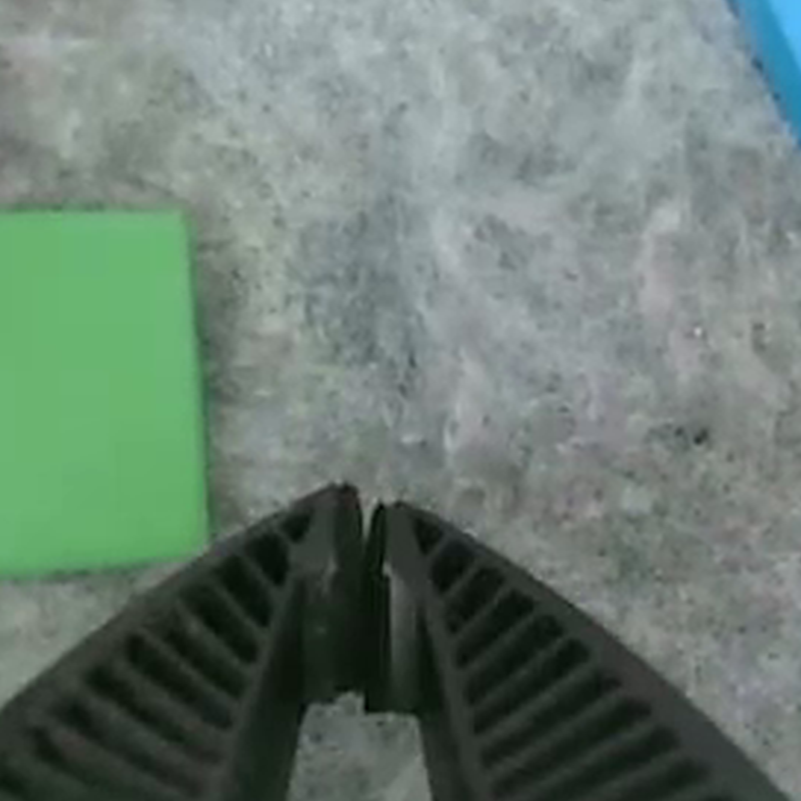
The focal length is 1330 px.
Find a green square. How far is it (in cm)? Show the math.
Pixel: (4, 384)
Edge pixels: (10, 210), (10, 575)
Size in pixels = 575 − 210 = 365 px
Real size ≈ 3.7 cm
Distance from the camera = focal length × real size ÷ size in pixels = 1330 × 3.7 ÷ 365 = 13.5 cm
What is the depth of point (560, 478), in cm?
15.6
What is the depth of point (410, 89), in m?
0.161
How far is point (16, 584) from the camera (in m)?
0.138
